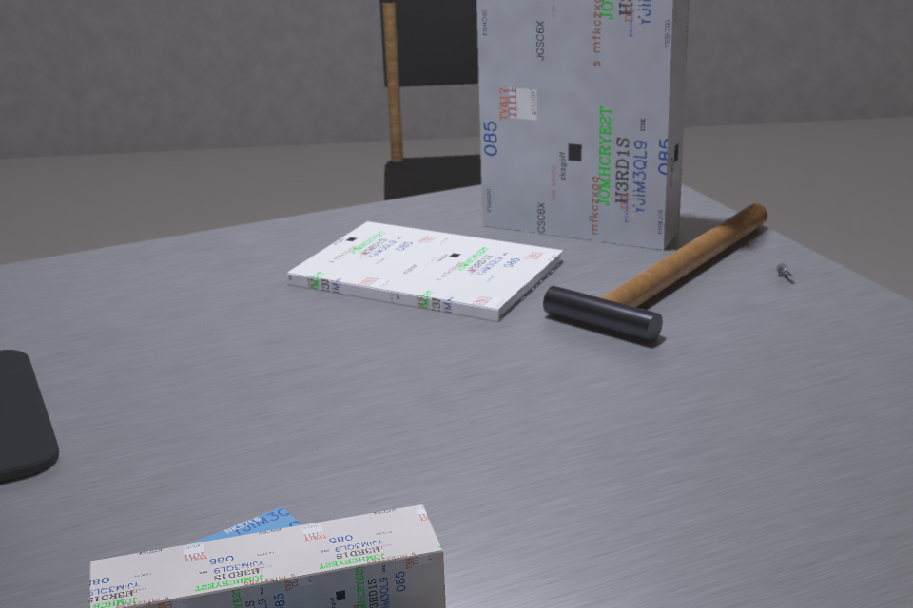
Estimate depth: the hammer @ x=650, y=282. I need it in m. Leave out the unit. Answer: 1.15
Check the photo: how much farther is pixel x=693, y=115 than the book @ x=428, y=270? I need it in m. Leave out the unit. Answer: 3.42
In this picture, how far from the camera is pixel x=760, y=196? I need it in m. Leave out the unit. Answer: 3.92
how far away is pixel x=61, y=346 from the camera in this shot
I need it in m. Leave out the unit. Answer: 1.12
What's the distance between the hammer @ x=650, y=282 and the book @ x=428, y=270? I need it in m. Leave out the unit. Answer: 0.22
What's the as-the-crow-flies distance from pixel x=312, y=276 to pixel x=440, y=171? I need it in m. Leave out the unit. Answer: 1.58
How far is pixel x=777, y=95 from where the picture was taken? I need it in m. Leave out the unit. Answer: 4.63
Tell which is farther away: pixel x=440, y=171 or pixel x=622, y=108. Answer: pixel x=440, y=171
